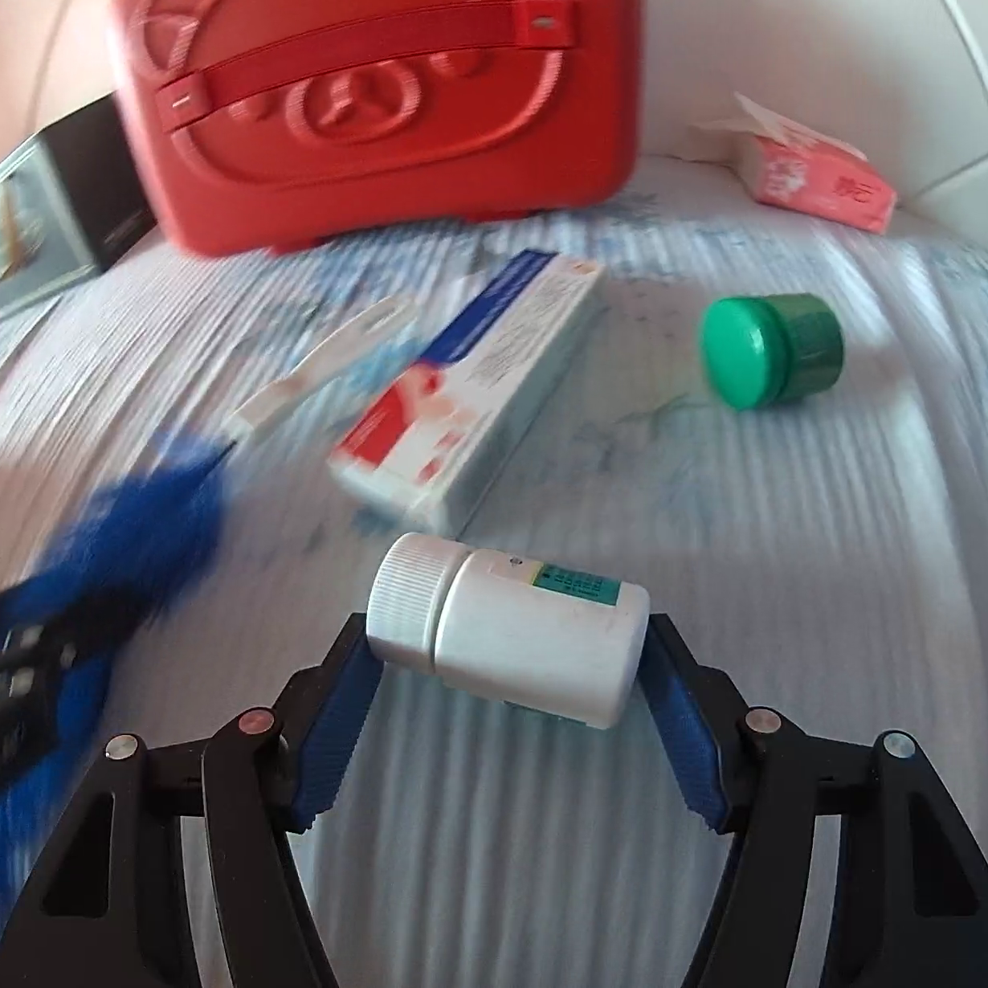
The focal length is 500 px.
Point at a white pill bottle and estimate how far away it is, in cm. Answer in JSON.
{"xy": [520, 627], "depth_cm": 9.7}
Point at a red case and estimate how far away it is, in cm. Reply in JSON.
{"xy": [392, 97], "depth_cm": 17.9}
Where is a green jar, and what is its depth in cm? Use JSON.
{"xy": [769, 354], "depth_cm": 14.8}
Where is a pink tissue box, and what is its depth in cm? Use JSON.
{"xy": [810, 169], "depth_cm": 25.2}
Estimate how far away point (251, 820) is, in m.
0.049
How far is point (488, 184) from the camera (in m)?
0.224
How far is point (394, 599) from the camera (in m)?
0.102
